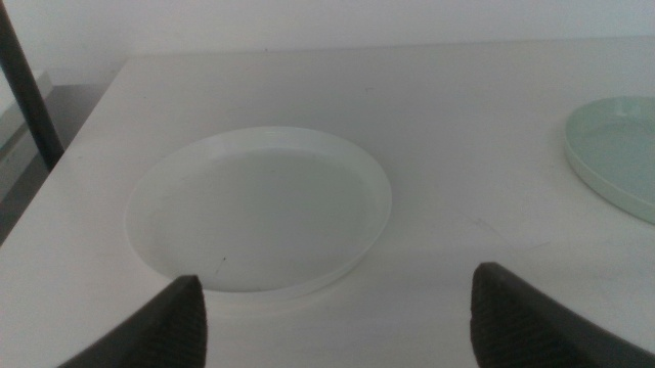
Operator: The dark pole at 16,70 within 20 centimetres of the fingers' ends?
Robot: no
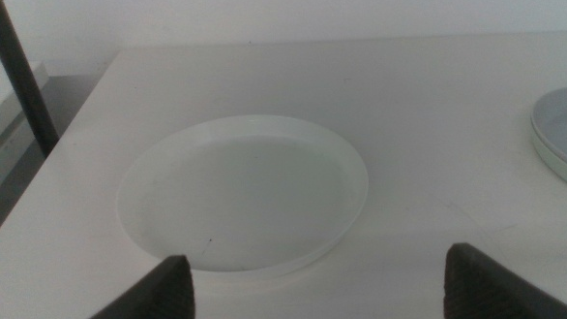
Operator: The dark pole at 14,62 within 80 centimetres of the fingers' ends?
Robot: yes
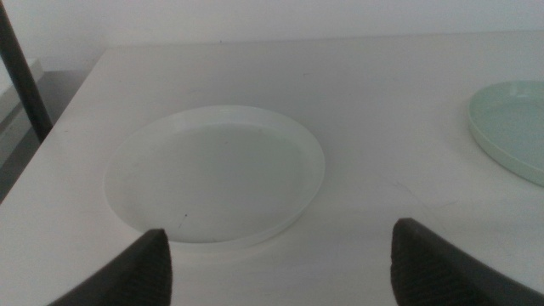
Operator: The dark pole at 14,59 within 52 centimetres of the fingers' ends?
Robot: yes
